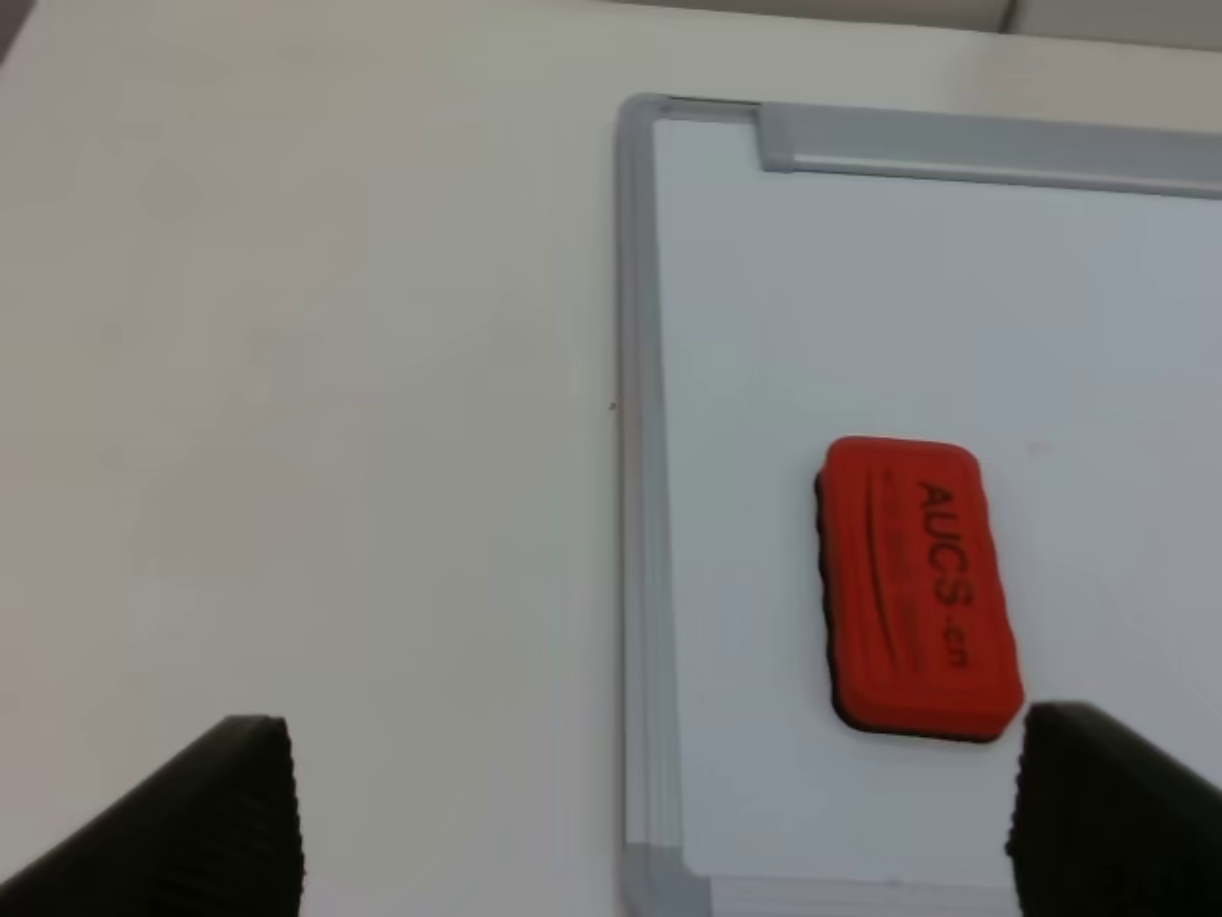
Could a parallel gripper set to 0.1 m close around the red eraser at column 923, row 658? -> Yes
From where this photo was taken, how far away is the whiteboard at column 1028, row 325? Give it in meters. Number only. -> 0.499
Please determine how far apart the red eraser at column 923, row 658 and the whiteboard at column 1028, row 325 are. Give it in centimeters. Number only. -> 18.9
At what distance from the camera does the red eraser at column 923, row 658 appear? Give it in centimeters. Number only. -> 37.7
